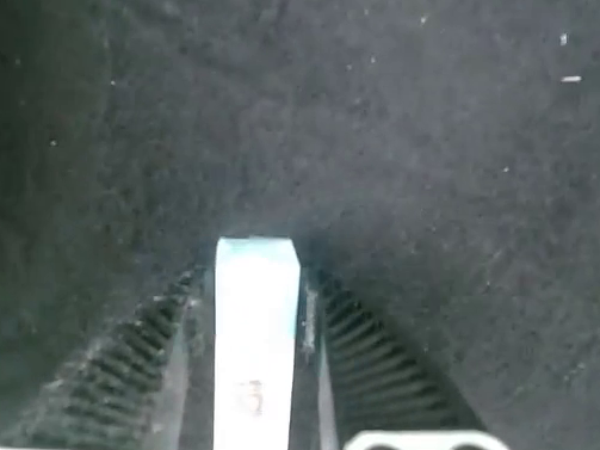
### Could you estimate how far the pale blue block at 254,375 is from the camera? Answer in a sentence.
The camera sees the pale blue block at 254,375 at a depth of 127 mm.

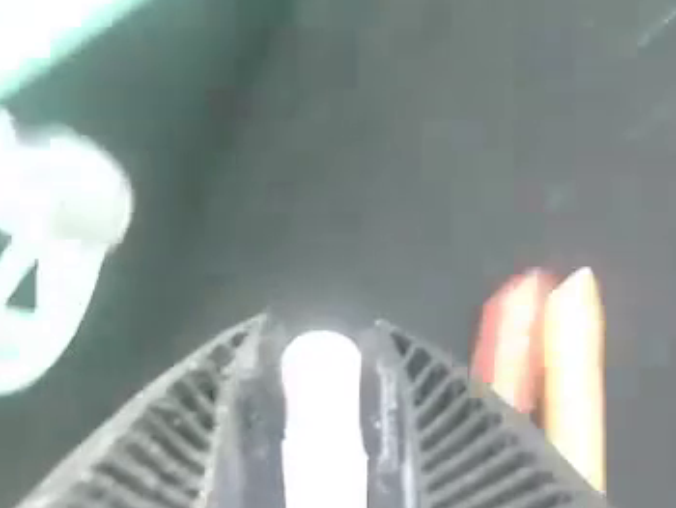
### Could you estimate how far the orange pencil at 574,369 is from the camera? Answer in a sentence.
The camera sees the orange pencil at 574,369 at a depth of 257 mm.

